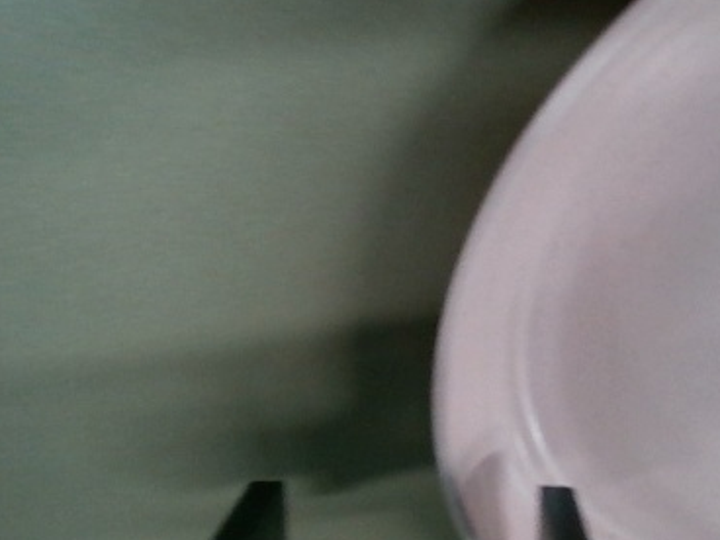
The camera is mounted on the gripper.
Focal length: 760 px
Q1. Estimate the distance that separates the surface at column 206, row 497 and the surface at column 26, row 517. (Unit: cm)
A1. 4.0

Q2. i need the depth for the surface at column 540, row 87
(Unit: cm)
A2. 13.5

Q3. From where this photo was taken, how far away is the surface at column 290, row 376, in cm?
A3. 16.4

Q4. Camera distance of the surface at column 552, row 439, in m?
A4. 0.167

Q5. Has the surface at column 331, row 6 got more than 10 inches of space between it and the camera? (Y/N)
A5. N

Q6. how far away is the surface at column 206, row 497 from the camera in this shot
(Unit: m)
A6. 0.178

